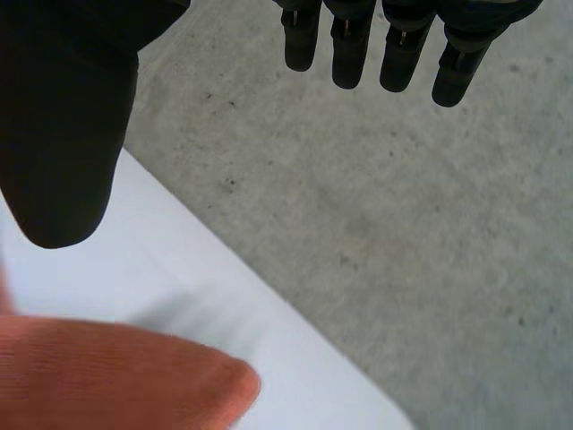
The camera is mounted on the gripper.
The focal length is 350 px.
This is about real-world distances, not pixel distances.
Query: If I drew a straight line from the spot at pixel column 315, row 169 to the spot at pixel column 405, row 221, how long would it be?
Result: roughly 14.6 cm
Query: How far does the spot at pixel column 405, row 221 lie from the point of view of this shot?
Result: Roughly 49.7 cm from the viewpoint.
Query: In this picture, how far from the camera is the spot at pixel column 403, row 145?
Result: It's roughly 48.8 cm from the lens.
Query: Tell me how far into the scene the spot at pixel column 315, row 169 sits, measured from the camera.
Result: Somewhere near 51.2 cm.
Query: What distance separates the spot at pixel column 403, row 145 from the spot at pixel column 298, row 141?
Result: ~14.7 cm
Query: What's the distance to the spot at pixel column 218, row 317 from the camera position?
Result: Roughly 37.6 cm from the viewpoint.
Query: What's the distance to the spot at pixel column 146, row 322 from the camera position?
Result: It's 29.4 cm away.
